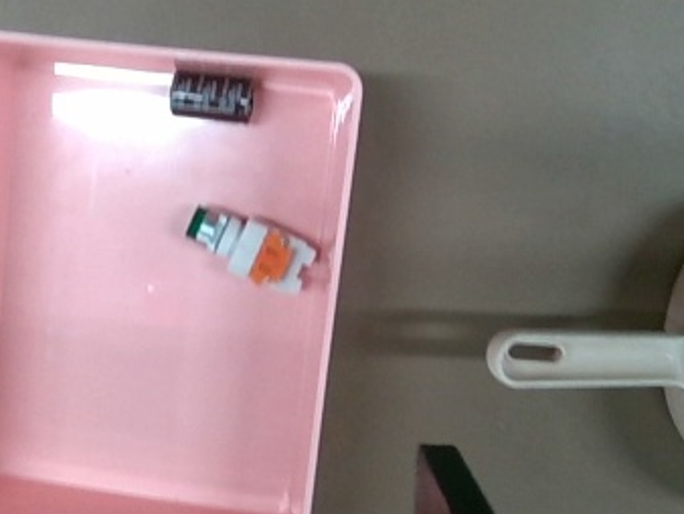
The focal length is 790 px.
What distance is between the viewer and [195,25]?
1.679 ft

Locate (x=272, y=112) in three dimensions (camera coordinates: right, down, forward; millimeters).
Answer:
(-47, -97, 522)

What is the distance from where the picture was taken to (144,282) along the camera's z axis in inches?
21.18

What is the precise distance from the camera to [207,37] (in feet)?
1.685

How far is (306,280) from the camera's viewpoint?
0.538 metres

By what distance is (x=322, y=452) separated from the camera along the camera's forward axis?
1.847 ft

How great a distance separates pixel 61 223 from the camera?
1.735ft

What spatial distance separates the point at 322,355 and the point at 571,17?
274 mm

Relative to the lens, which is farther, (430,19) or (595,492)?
(595,492)

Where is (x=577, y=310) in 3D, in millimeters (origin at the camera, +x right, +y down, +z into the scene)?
(155, 35, 554)

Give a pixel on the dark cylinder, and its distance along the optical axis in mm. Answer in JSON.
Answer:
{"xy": [211, 94], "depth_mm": 491}

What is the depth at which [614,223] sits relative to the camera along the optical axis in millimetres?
545

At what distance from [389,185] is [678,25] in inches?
8.30

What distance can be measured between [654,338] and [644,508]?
14.4 centimetres

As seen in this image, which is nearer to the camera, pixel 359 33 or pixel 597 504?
pixel 359 33

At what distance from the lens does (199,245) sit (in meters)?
0.535

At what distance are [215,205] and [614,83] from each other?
10.78 inches
